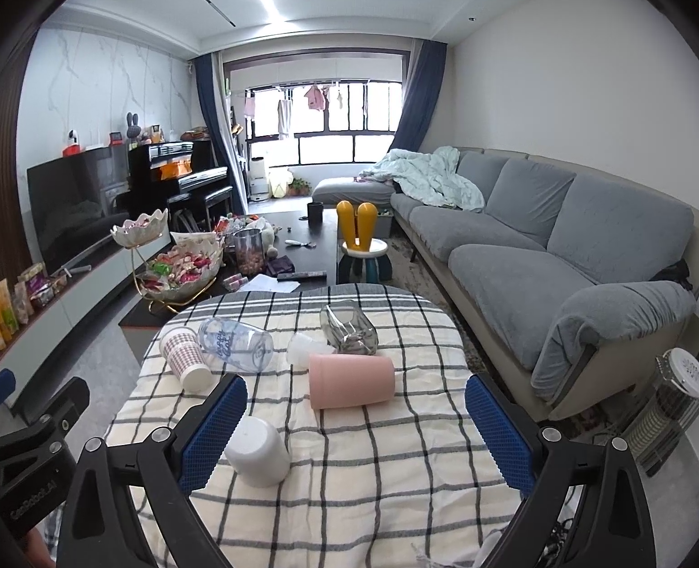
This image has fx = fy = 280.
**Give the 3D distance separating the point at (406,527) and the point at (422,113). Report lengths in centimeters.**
About 361.9 centimeters

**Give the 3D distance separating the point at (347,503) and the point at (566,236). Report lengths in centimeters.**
About 140.5 centimeters

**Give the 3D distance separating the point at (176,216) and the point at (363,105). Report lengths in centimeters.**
About 341.4 centimeters

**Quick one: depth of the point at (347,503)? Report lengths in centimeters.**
About 22.4 centimeters

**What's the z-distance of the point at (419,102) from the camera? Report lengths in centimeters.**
About 277.9 centimeters

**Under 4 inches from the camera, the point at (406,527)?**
No

